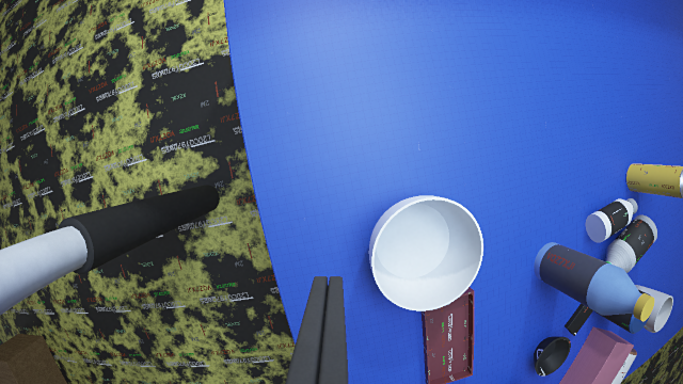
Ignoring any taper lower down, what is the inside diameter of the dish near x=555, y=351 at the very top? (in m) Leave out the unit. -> 0.074
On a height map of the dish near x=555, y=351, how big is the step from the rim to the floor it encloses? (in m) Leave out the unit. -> 0.026
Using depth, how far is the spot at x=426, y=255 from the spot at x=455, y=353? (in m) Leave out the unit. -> 0.180
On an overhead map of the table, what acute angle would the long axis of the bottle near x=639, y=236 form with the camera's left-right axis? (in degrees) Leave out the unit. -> 28
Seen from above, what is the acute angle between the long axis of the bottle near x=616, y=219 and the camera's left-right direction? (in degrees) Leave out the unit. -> 17
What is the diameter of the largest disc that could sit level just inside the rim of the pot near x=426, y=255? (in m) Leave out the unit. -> 0.126
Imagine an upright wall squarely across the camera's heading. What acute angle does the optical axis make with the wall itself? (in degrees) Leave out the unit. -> 7
